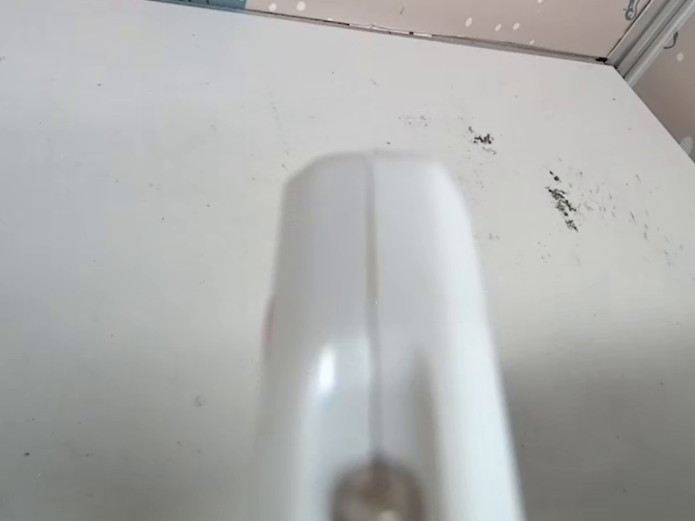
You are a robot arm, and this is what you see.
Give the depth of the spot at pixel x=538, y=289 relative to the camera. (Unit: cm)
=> Its depth is about 45.1 cm.
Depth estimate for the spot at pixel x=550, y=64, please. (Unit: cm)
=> It's 69.4 cm away.
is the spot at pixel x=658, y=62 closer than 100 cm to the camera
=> Yep.
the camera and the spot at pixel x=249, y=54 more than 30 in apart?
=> Nope.
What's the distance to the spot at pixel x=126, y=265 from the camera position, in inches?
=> About 13.1 in.
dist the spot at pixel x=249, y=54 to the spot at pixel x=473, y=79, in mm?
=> Somewhere around 247 mm.
